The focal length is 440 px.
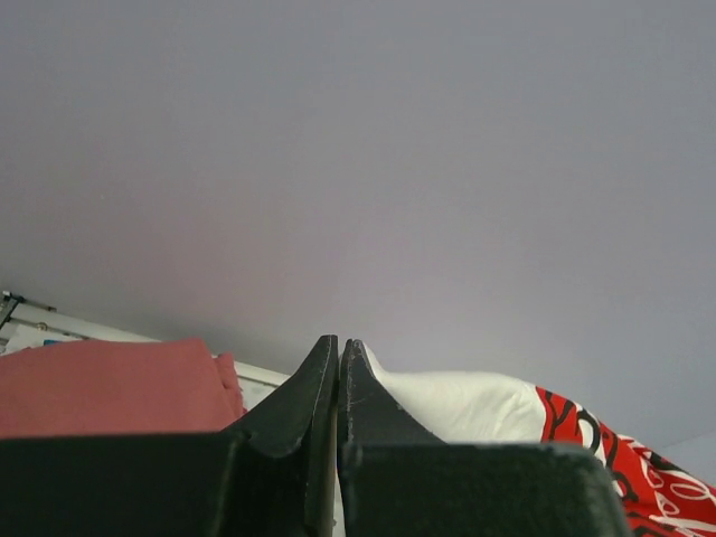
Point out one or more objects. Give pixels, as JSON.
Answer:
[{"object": "white cloth", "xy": [470, 406]}]

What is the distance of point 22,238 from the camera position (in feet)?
1.547

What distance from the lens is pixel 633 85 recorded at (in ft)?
1.106

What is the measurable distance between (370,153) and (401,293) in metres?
0.200

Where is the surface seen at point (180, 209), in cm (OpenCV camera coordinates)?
(-18.6, -6.3, 43.8)

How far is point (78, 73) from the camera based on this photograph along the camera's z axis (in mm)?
336

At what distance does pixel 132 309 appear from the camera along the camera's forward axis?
56.4 centimetres

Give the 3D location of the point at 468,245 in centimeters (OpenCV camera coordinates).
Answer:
(11.1, -2.9, 47.0)

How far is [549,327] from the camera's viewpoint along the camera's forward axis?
1.910 ft

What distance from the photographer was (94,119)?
365 mm

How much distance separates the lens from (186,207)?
435mm

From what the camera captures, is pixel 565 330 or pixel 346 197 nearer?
pixel 346 197

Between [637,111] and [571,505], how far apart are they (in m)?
0.412

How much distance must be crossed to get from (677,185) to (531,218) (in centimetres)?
13.4

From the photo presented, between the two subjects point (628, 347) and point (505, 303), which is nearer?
point (505, 303)

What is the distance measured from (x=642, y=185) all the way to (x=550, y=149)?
0.348 feet

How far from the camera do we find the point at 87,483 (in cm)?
3.1

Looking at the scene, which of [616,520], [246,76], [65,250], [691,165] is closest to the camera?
[616,520]
